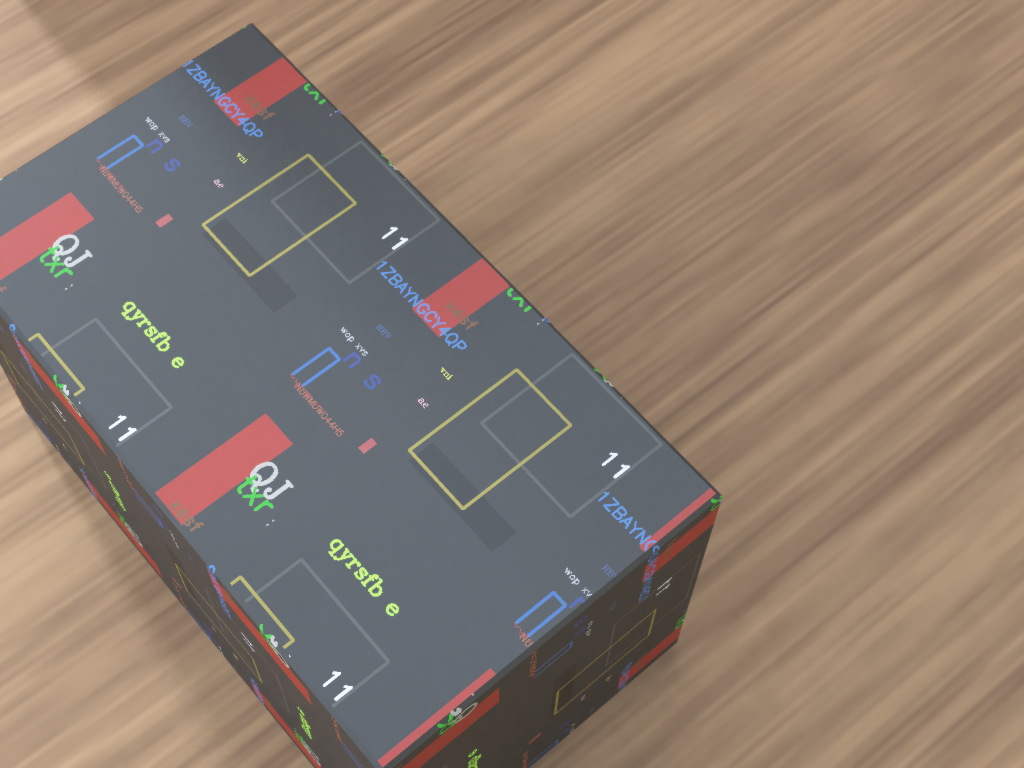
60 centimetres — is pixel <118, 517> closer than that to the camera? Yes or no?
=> yes
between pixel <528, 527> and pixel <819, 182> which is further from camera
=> pixel <819, 182>
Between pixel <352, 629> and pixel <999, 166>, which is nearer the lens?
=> pixel <352, 629>
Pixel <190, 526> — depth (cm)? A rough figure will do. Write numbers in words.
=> twenty-six centimetres
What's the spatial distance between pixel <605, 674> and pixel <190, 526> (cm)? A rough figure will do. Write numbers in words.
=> eight centimetres
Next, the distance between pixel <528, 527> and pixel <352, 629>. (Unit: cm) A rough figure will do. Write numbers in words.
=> three centimetres
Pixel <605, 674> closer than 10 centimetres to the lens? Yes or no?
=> no
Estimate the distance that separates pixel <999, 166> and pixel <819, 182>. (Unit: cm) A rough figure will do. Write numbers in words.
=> four centimetres
